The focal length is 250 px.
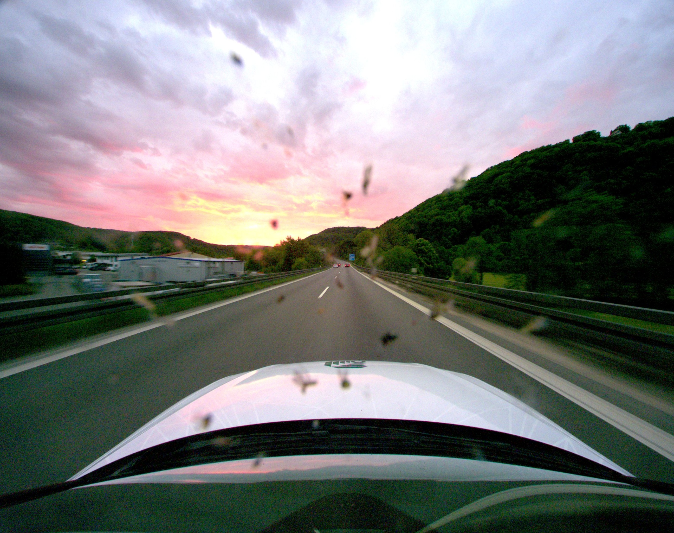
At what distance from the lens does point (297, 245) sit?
236 feet

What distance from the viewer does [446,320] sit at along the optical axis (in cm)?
694

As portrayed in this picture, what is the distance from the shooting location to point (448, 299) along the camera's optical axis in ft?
33.8

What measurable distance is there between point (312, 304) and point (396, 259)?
52702mm

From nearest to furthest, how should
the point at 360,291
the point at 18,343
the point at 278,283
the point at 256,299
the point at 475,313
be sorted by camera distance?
the point at 18,343
the point at 475,313
the point at 256,299
the point at 360,291
the point at 278,283

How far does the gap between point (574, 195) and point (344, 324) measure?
192ft

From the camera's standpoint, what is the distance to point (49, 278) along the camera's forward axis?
190ft

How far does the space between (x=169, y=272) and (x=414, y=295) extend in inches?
1860

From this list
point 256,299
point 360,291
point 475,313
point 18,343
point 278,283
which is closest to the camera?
point 18,343

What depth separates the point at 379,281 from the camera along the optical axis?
73.5 ft

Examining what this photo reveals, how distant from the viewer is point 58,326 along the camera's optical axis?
5465 mm

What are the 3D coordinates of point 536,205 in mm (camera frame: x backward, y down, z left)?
(-45577, -10570, -35208)

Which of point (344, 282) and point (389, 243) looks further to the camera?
point (389, 243)

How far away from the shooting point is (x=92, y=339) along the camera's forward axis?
5511 mm

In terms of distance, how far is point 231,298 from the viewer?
12212 mm

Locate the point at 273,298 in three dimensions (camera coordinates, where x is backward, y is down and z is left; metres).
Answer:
(-12.20, 1.57, 3.28)

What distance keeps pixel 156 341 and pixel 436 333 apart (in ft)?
19.7

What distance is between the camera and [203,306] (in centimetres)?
993

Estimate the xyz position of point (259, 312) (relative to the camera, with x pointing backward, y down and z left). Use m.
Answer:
(-8.36, 1.56, 2.72)

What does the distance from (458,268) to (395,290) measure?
4945 cm

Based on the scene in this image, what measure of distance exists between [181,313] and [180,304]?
0.97m

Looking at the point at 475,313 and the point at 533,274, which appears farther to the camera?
the point at 533,274
